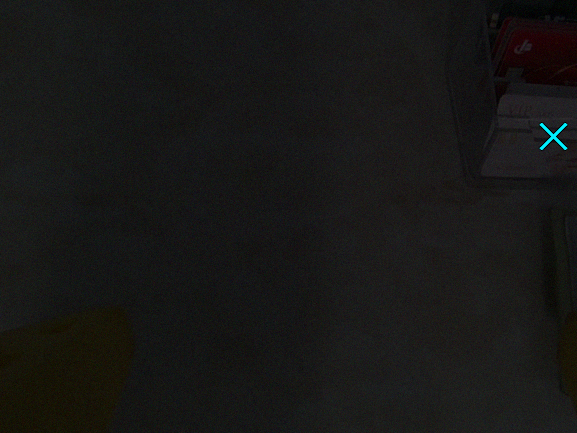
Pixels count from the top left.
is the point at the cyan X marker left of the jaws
nope
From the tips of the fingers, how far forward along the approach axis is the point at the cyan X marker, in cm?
17.7 centimetres
